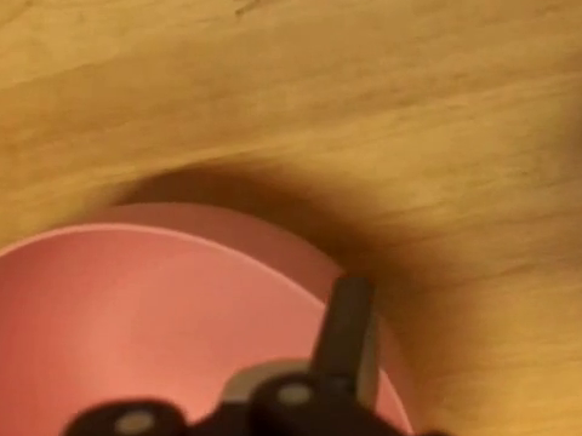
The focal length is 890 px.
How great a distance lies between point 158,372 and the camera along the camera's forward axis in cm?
37.2

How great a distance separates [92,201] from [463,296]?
143 millimetres

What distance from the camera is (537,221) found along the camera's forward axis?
11.82 inches

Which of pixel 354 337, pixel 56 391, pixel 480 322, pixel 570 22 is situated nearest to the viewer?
pixel 354 337

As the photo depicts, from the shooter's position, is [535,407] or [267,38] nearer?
[267,38]

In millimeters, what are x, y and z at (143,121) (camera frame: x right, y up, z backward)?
(-51, 34, -329)

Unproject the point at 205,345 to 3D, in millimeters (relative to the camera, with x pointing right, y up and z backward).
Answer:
(-32, -50, -361)

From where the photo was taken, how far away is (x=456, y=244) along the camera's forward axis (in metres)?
0.31

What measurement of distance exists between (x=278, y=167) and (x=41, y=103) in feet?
0.29

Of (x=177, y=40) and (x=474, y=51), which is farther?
(x=177, y=40)

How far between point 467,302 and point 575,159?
0.07 m

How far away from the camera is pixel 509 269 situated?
0.31m

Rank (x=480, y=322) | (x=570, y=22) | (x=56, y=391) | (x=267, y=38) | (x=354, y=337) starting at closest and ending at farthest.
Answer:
(x=354, y=337) → (x=570, y=22) → (x=267, y=38) → (x=480, y=322) → (x=56, y=391)

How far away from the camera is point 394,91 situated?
0.972ft

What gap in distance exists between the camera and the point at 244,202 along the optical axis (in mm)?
331

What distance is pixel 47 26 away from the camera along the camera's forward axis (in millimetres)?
325

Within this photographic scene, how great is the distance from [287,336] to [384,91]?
106 mm

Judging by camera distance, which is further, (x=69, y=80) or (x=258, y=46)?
(x=69, y=80)

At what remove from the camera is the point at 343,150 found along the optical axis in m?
0.31

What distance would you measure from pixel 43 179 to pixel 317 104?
0.11 metres

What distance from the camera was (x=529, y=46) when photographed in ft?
0.91

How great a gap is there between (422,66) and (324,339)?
0.18 meters

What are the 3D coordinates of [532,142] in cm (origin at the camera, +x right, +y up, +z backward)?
(8.1, 2.5, -28.9)
